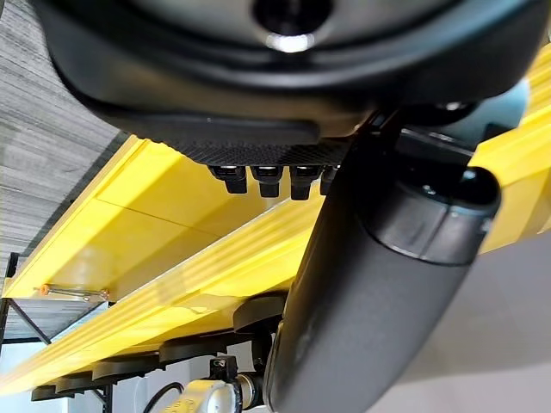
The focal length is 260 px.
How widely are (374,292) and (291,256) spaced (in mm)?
228

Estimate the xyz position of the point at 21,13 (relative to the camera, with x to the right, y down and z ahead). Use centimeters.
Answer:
(-49.7, -38.0, 46.4)

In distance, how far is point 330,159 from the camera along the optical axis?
8.8 cm

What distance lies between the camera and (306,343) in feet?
0.301

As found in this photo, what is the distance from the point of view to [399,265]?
0.065 metres

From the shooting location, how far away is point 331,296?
0.079m

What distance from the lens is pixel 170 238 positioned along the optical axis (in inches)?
35.25

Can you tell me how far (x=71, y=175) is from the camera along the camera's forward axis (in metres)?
0.810

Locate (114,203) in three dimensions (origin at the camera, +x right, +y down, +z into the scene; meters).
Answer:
(-0.460, -0.033, 0.693)

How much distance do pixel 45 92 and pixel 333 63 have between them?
84.2 centimetres

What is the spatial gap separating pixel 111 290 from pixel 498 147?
137.8 centimetres

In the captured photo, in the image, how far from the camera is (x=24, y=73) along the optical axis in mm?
556

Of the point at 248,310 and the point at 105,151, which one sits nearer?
the point at 248,310

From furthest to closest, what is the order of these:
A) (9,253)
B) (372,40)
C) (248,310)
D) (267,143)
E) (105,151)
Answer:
1. (9,253)
2. (105,151)
3. (248,310)
4. (267,143)
5. (372,40)

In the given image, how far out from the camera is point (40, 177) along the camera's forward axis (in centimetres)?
79.0

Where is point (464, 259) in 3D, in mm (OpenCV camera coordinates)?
(42, 10, 62)

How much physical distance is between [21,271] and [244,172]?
1.193 m

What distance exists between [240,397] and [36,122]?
811 millimetres

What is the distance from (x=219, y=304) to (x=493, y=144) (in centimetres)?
38.3

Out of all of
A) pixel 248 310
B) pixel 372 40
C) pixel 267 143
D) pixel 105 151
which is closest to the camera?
pixel 372 40

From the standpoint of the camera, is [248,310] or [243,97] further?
[248,310]

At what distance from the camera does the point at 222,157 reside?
0.285ft

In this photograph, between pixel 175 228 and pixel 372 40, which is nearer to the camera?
pixel 372 40
